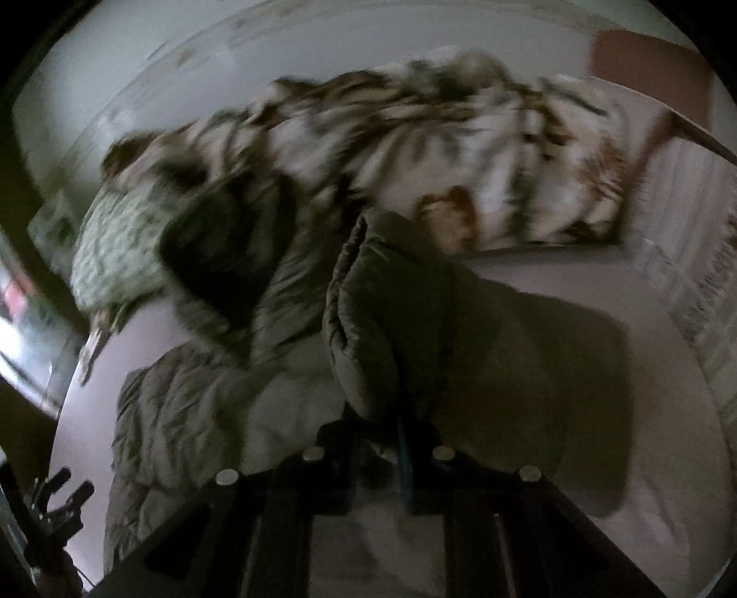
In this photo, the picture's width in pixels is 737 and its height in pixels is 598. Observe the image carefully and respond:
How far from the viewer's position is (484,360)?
13.9cm

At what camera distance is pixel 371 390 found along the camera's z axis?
0.310 ft

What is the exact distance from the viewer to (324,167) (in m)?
0.371

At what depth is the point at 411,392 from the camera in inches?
4.39

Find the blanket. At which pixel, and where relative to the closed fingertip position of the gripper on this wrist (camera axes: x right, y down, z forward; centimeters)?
(461, 152), offset (12.8, -28.9, 22.5)

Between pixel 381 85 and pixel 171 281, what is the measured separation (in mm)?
451

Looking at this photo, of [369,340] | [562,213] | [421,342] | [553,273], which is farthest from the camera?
[553,273]

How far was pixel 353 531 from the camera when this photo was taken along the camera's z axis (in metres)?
0.214

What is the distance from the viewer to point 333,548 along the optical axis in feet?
0.669

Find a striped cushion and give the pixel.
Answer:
(700, 285)

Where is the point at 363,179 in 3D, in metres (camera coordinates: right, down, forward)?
(-0.015, -0.207, 0.377)

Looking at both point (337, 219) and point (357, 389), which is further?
point (337, 219)

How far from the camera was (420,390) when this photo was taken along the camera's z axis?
115 mm

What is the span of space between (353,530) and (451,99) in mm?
637

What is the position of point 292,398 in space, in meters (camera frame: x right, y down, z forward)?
(-0.085, 0.079, 0.284)

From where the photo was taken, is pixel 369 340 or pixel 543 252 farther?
pixel 543 252

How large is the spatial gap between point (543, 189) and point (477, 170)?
0.364 ft

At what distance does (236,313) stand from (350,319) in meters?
0.361

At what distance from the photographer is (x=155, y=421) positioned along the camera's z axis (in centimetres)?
28.0
